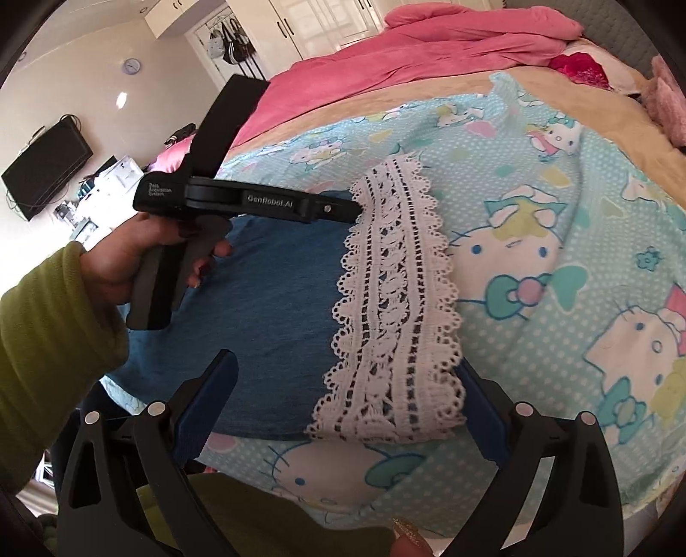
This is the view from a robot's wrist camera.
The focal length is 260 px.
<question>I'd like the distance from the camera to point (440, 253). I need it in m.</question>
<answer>0.139 metres.</answer>
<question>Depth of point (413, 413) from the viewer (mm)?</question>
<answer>87 millimetres.</answer>
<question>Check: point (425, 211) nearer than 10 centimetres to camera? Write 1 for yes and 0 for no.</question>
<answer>0</answer>
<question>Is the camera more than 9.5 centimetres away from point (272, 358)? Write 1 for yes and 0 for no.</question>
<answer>1</answer>
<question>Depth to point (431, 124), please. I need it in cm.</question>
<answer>28.4 centimetres.</answer>
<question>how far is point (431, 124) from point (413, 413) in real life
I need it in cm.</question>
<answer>33.4 centimetres.</answer>
